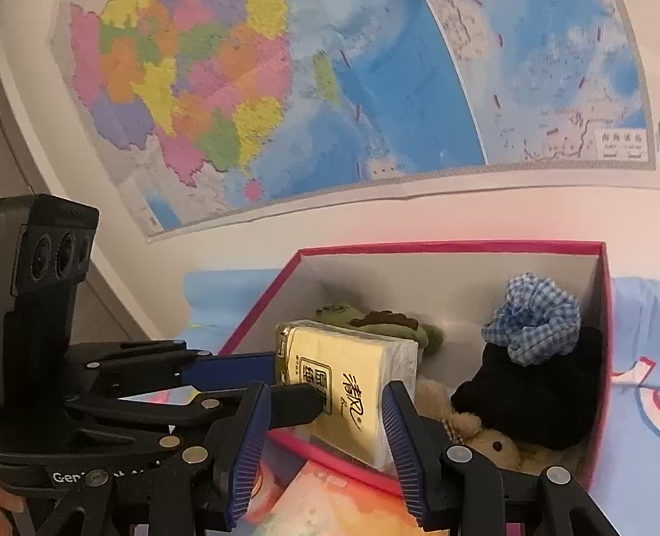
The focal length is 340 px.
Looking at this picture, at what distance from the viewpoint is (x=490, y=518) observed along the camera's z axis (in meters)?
0.048

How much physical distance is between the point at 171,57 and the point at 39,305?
1.220 ft

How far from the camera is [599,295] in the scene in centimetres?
18.7

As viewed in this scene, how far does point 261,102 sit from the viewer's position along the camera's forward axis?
310 mm

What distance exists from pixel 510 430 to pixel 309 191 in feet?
0.947

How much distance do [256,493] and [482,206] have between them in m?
0.267

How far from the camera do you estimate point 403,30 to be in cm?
19.7

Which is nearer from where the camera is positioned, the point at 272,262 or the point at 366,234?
the point at 366,234

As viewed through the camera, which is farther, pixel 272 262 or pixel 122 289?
pixel 122 289

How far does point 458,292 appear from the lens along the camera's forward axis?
27.2 cm

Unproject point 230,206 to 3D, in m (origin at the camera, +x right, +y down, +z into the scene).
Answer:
(-0.137, -0.088, 0.454)

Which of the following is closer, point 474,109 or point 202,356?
point 202,356

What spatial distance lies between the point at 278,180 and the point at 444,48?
232 mm

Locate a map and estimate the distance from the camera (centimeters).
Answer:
[303,63], 25.7 centimeters

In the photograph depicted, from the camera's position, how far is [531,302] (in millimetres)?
193

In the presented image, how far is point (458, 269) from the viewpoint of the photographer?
0.845 ft

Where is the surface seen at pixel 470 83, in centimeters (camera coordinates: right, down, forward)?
(9.7, -13.1, 19.8)

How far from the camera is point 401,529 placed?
0.138 m

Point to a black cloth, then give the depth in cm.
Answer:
(535,390), 17.0 cm
